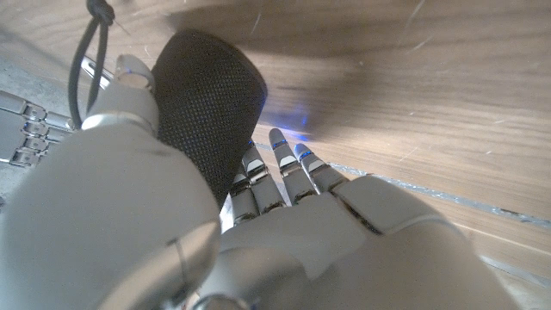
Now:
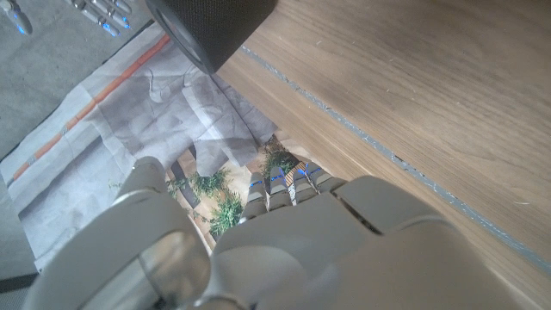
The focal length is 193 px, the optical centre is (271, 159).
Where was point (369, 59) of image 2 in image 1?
[445, 127]
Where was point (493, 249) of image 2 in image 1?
out of view
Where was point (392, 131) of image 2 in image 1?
[494, 189]
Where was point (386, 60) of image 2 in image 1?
[483, 124]
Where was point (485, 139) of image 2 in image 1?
out of view
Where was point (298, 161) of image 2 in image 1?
hidden
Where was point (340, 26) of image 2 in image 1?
[382, 102]
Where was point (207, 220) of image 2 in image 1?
out of view
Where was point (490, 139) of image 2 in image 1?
out of view
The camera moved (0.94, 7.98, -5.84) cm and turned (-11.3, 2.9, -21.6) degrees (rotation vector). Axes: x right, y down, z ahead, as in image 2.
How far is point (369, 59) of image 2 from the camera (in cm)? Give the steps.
In image 1: (445, 127)
Lens distortion: small, but non-square pixels can throw off triangulation
Depth ≈ 17.2 cm
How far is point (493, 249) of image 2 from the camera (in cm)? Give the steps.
In image 1: out of view, so can't triangulate
Depth ≈ 24.1 cm
